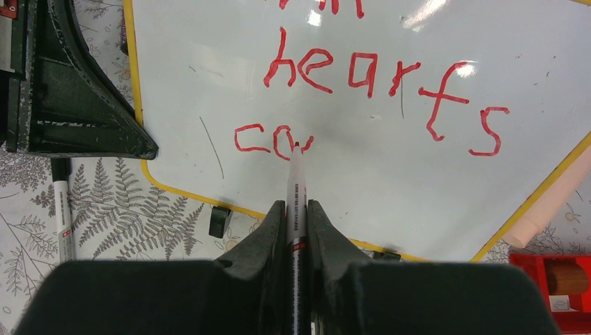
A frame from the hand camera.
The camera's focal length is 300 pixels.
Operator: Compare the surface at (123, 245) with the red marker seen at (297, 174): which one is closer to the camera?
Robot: Checking the surface at (123, 245) against the red marker seen at (297, 174), the one with less depth is the red marker seen at (297, 174).
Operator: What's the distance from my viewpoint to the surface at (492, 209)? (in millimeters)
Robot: The camera sees the surface at (492, 209) at a depth of 224 mm.
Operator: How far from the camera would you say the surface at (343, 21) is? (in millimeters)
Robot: The distance from the camera to the surface at (343, 21) is 169 mm.
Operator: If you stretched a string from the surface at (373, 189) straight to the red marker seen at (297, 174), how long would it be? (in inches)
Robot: The distance of the surface at (373, 189) from the red marker seen at (297, 174) is about 3.6 in.
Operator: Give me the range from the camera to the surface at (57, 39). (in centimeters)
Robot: The estimated depth of the surface at (57, 39) from the camera is 17.0 cm.
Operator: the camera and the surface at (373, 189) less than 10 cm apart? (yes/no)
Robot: No.
